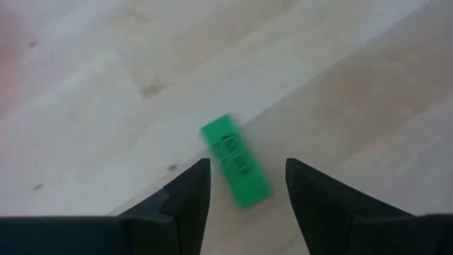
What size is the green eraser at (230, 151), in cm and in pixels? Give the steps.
Actual size ≈ 5.0 cm
Edge pixels: (214, 120), (257, 202)
Size in the image = √((257 − 214)² + (202 − 120)²) = 93 px
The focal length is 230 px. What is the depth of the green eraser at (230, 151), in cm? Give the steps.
Depth = focal length × actual size / size in the image = 230 × 5.0 / 93 = 12.4 cm
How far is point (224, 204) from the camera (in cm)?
12.5
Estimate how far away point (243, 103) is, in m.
0.136
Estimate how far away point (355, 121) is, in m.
0.128
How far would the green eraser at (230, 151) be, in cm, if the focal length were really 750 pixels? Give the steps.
Depth = focal length × actual size / size in the image = 750 × 5.0 / 93 = 40.3 cm
